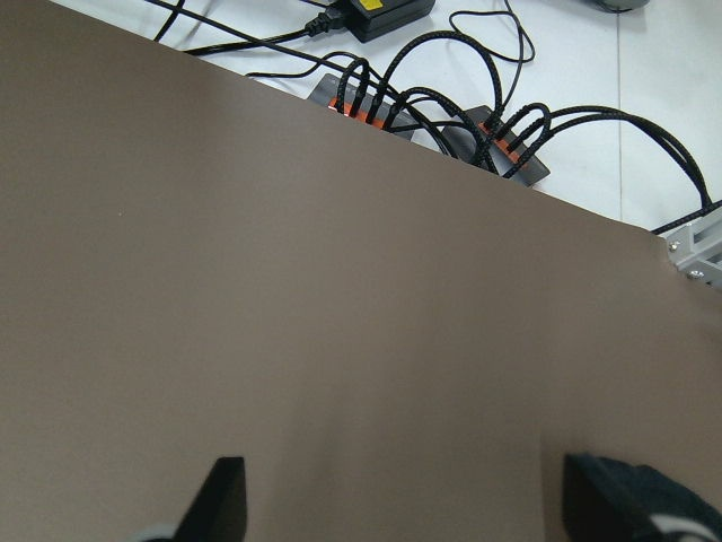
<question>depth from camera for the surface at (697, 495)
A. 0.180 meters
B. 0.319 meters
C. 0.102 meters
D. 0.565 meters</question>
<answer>B</answer>
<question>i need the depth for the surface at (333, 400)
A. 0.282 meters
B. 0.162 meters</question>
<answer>A</answer>
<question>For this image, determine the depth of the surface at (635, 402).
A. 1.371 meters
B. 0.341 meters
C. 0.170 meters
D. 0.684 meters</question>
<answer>B</answer>
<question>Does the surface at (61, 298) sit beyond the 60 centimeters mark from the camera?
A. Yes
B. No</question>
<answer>B</answer>
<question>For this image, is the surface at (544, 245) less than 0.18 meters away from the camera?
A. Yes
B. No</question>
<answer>B</answer>
